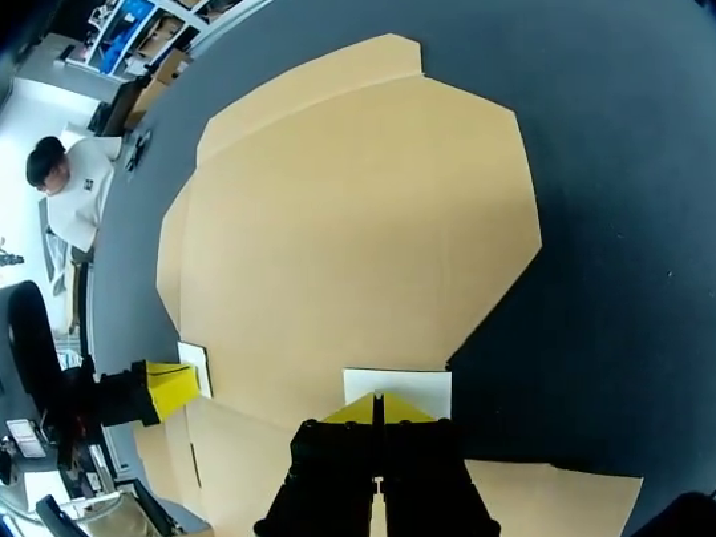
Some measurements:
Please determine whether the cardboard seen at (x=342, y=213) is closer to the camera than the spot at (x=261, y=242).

yes

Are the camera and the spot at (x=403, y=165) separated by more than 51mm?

yes

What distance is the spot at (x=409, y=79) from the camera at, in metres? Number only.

0.118

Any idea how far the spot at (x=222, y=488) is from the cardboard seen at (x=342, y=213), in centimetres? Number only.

21.5

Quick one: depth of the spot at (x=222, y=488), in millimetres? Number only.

145

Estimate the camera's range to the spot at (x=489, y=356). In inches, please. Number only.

3.5

